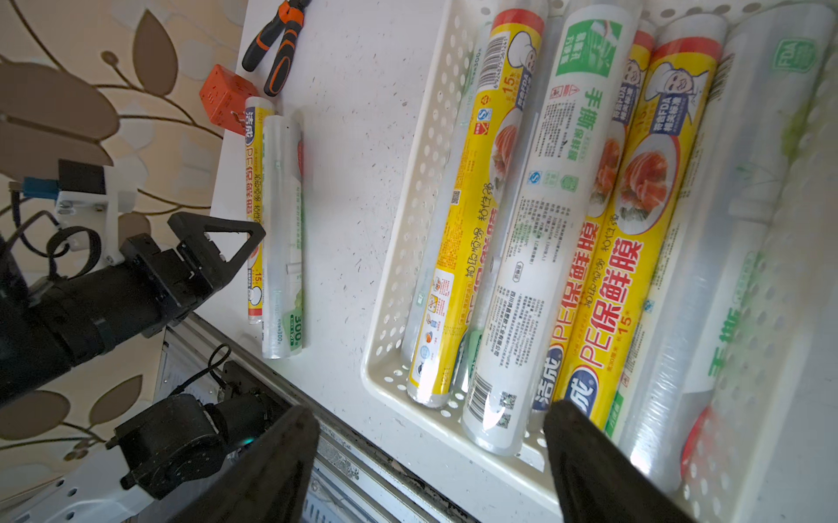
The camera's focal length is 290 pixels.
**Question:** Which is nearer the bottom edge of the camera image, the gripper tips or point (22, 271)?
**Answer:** The gripper tips

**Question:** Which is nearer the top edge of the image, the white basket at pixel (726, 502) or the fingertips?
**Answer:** The fingertips

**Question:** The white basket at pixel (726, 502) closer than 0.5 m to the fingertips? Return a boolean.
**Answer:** True

